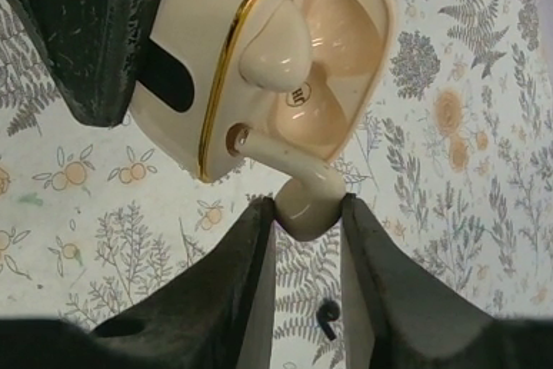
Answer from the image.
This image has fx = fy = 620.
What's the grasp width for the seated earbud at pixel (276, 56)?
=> 0.5 inches.
